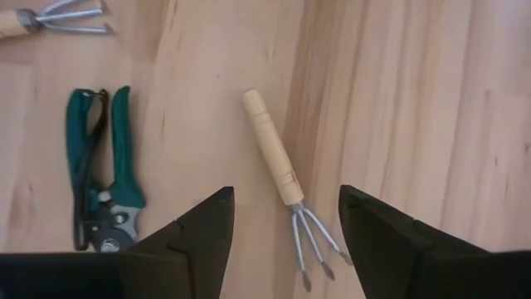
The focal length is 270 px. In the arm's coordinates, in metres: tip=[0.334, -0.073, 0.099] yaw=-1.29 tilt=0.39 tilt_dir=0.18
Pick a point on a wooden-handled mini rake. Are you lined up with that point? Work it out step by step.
Wooden-handled mini rake: at (270, 144)
Going straight down, the gripper lands at: (271, 179)
Error right in the image ≈ -0.002 m
Error up in the image ≈ 0.027 m
Image right, in the arm's axes = (cos(yaw), sin(yaw)) = (cos(-1.29), sin(-1.29)) = (0.277, -0.961)
Image up, in the arm's axes = (-sin(yaw), cos(yaw)) = (0.961, 0.277)
Move = error right * image right + error up * image up = -0.002 * (0.277, -0.961) + 0.027 * (0.961, 0.277) = (0.025, 0.009) m
Goal = tip + move = (0.334, -0.073) + (0.025, 0.009) = (0.359, -0.064) m
Distance to move = sqrt(0.025^2 + 0.009^2) = 0.027 m
Lined up (within 0.02 m)? 0.027 >= 0.02, so no
